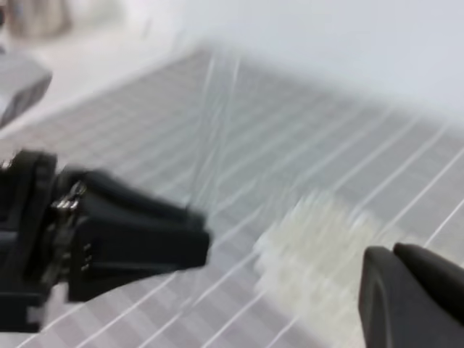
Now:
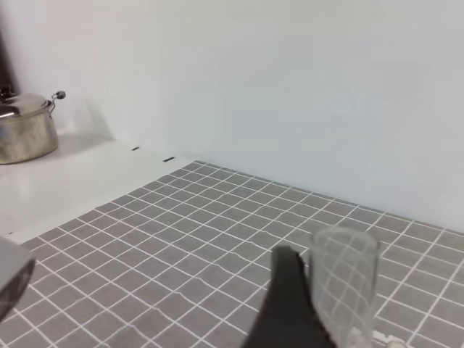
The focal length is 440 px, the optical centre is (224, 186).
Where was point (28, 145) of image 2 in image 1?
[46, 22]
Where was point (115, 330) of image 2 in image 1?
hidden
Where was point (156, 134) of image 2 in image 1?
[165, 16]
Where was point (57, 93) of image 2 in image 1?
out of view
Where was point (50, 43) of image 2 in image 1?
out of view
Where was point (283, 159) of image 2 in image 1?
[282, 47]
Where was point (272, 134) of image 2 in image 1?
[273, 20]
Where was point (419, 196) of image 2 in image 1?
[400, 86]
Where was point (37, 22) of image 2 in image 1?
out of view
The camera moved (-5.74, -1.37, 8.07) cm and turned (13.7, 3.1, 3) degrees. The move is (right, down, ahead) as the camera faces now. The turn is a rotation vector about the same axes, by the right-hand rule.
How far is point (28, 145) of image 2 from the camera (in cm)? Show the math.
Same point in image 1: (46, 22)
Lens distortion: small
Without the rotation = (46, 22) rotated by (-13.7, -3.1, -3) degrees = (23, 141)
Disparity in x = 23 − 28 = -5 px, too small to triangulate
Depth by eye ≈ 112.4 cm
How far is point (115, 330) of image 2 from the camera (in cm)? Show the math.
Same point in image 1: hidden, so can't triangulate
Depth by eye ≈ 53.7 cm
